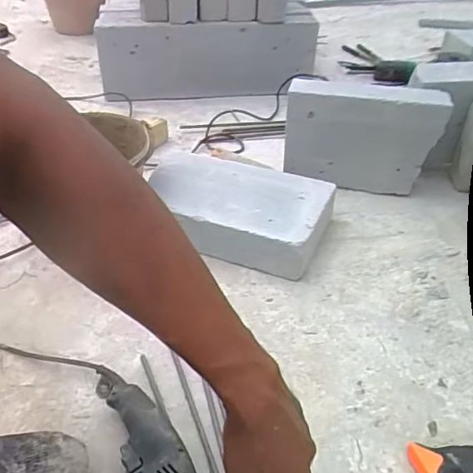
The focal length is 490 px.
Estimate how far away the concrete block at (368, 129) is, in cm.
94.3
